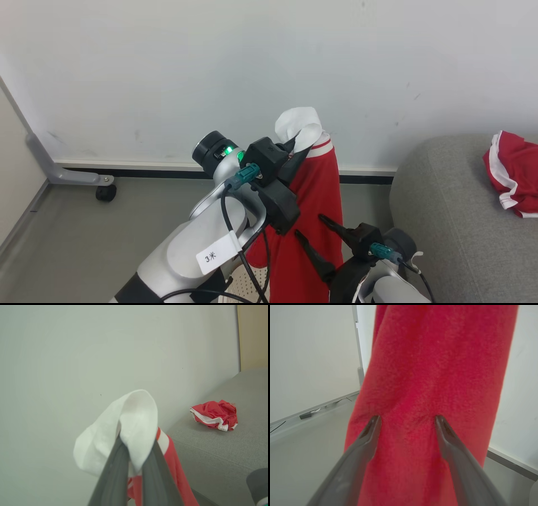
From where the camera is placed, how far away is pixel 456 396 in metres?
0.110

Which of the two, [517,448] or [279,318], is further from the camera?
[279,318]

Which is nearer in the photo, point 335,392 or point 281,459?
point 281,459

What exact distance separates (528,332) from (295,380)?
0.997 metres

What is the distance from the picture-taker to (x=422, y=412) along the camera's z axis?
0.369 feet

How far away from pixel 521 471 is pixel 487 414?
670 mm

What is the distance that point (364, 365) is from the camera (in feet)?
3.136

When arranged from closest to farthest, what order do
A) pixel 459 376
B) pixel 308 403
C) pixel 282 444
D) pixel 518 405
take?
pixel 459 376
pixel 518 405
pixel 282 444
pixel 308 403

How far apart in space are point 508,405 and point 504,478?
1.055 feet

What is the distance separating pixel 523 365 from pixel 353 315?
86.6cm

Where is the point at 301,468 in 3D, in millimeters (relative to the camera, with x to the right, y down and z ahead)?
(-454, 279, 588)

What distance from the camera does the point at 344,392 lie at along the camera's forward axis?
0.930 m

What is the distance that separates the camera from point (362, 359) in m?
0.930

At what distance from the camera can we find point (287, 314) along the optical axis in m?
0.602

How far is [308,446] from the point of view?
69.5cm

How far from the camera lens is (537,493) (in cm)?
33.0

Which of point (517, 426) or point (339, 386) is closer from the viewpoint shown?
point (517, 426)

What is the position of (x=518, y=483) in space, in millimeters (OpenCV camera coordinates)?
(485, 332, 496)

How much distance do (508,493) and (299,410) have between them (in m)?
1.116

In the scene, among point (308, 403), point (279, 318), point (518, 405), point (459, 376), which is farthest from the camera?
point (308, 403)

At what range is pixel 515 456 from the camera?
52.5cm

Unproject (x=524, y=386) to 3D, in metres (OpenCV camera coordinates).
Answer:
(0.417, -0.069, 0.432)

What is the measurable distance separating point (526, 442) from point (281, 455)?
1.095 metres
